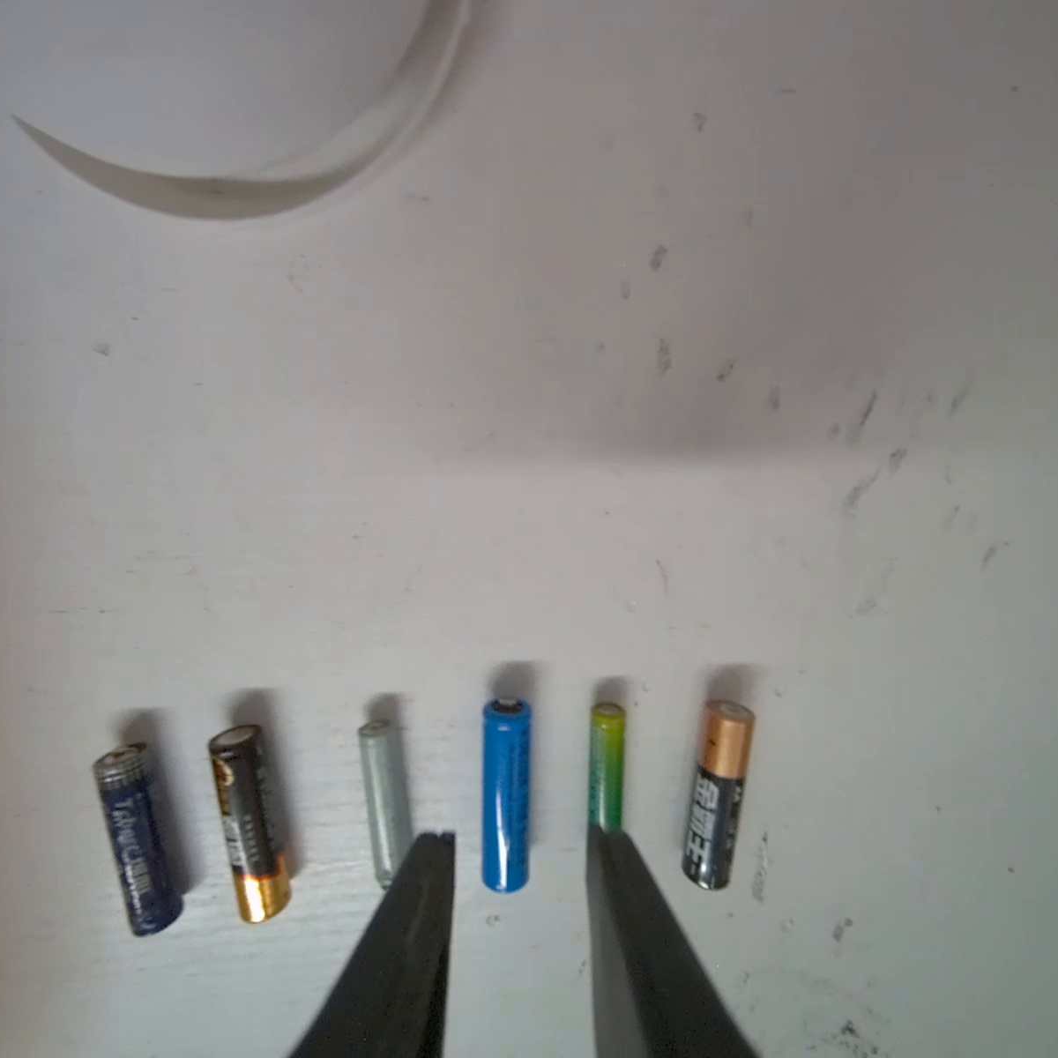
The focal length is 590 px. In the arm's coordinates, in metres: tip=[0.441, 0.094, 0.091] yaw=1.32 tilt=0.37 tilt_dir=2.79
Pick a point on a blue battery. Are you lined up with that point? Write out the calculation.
Blue battery: at (506, 793)
Spot straight below the gripper: (506, 695)
Error right in the picture ≈ 0.000 m
Error up in the picture ≈ -0.025 m
Picture right, in the arm's axes = (cos(yaw), sin(yaw)) = (cos(1.32), sin(1.32)) = (0.248, 0.969)
Picture up, in the arm's axes = (-sin(yaw), cos(yaw)) = (-0.969, 0.248)
Move = error right × picture right + error up × picture up = 0.000 × (0.248, 0.969) + (-0.025) × (-0.969, 0.248) = (0.024, -0.006) m
Goal = tip + move = (0.441, 0.094) + (0.024, -0.006) = (0.465, 0.088) m
Length of the move = √(0.024² + (-0.006)²) = 0.025 m
Lined up (within 0.02 m)? 0.025 ≥ 0.02, so no
